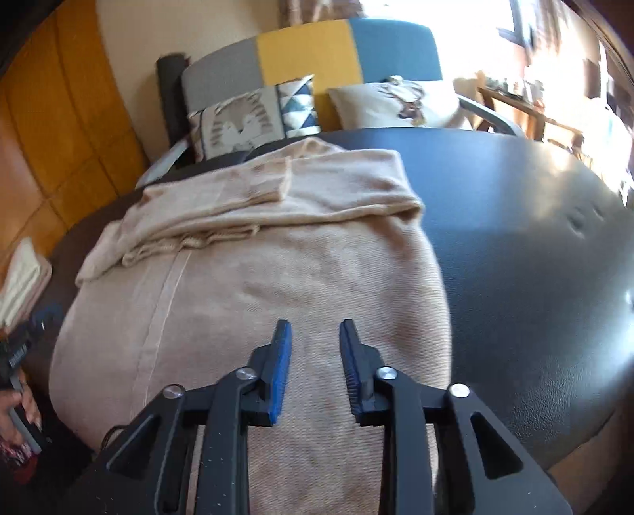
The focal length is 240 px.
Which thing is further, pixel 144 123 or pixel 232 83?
pixel 144 123

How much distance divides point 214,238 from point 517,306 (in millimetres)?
282

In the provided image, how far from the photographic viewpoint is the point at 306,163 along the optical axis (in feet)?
0.949

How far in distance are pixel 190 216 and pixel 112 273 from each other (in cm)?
15.3

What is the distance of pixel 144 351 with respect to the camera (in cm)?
16.0

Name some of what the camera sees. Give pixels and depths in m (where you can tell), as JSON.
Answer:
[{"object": "folded pale cloth", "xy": [24, 273]}, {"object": "beige knit sweater", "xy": [258, 297], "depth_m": 0.177}, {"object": "dark round table", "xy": [535, 258]}]

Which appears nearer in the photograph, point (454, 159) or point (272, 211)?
point (272, 211)

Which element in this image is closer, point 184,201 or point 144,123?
point 184,201

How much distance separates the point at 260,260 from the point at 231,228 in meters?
0.055

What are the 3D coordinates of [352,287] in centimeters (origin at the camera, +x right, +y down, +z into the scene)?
(2.7, 1.6, 16.8)

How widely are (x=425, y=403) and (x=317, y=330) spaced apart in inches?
3.65

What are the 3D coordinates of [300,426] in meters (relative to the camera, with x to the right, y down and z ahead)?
(-0.007, 0.088, 0.112)

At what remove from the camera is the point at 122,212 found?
0.430 m

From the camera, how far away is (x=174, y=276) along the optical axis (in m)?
0.214

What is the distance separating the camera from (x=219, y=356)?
150 millimetres

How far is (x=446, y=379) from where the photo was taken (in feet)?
0.356

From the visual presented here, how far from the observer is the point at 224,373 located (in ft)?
0.459

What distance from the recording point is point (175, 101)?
0.815 metres
